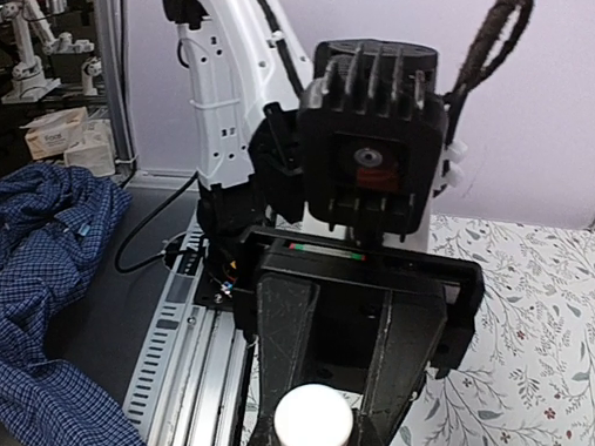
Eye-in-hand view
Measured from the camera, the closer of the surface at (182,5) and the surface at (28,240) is the surface at (182,5).
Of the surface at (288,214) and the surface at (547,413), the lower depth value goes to the surface at (288,214).
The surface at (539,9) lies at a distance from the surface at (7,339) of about 0.87 m.
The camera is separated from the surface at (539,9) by 0.50 m.
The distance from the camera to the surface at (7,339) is 0.35 m.
